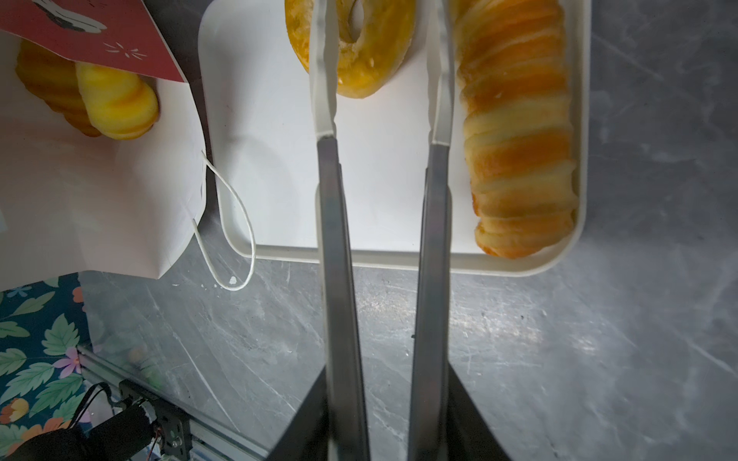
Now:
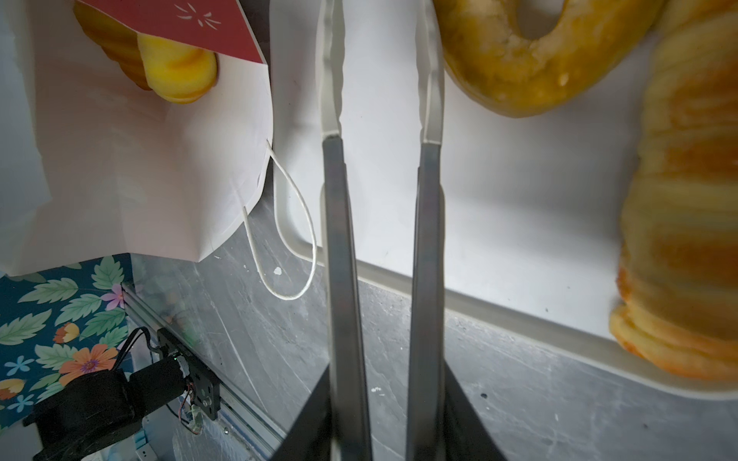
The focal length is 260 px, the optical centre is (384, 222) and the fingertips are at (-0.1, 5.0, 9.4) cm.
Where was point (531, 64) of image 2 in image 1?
[351, 55]
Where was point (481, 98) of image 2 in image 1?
[338, 87]
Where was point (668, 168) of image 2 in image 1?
[470, 111]
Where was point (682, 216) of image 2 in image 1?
[482, 140]
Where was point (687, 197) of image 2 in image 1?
[481, 126]
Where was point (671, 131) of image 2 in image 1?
[466, 87]
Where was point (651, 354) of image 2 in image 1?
[496, 248]
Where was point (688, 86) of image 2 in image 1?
[465, 56]
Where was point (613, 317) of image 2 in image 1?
[475, 232]
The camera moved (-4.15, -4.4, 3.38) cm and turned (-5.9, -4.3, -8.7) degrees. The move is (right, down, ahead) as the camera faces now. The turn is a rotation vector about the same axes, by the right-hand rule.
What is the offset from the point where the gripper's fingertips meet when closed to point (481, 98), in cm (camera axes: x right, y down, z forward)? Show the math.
Match in image 1: (338, 87)
Lens distortion: small
Corrected for the turn = (338, 87) rotated by (5.9, 4.3, 8.7) degrees = (380, 48)
Parallax in x = 380 - 481 = -101 px
Pixels from centre = 380 - 384 = -4 px
Depth = (focal length * move right - pixels from centre * move ahead) / parallax = (260 * (-4.15) - (-4) * 3.38) / (-101) = (-1079 - (-13.52)) / (-101) = -1065.48 / (-101) = 10.5 cm
Right of the camera ~ 3.9 cm
Down from the camera ~ -4.8 cm
Offset = (right, down, depth) - fingertips = (3.9, -4.8, 10.5) - (-0.1, 5.0, 9.4) = (4.0, -9.8, 1.1) cm
If I closed now, would that point be between the fingertips? no
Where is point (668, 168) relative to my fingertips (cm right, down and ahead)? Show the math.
Match in image 1: (470, 111)
Lens distortion: small
Corrected for the turn = (470, 111) rotated by (5.9, 4.3, 8.7) degrees = (517, 91)
Parallax in x = 517 - 668 = -151 px
Pixels from centre = 517 - 384 = 133 px
Depth = (focal length * move right - pixels from centre * move ahead) / parallax = (260 * (-4.15) - 133 * 3.38) / (-151) = (-1079 - 449.54) / (-151) = -1528.54 / (-151) = 10.1 cm
Right of the camera = (x - centre x) * depth / focal length = (668 - 384) * 10.1 / 260 = 11.0 cm
Down from the camera = (y - centre y) * depth / focal length = (168 - 222) * 10.1 / 260 = -2.1 cm
Offset = (right, down, depth) - fingertips = (11.0, -2.1, 10.1) - (-0.1, 5.0, 9.4) = (11.1, -7.1, 0.7) cm
If I closed now, would that point be between the fingertips? no
